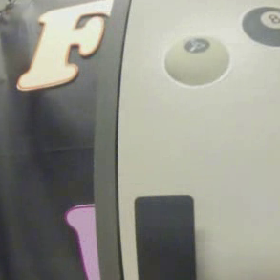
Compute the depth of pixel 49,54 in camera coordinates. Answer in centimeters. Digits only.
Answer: 83.5
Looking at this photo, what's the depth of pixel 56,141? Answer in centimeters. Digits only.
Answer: 74.1
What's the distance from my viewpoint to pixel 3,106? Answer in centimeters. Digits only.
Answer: 81.2
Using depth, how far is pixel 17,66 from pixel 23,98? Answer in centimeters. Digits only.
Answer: 13.6
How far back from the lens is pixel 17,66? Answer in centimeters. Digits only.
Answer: 84.9
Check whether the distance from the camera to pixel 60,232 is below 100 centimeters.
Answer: yes
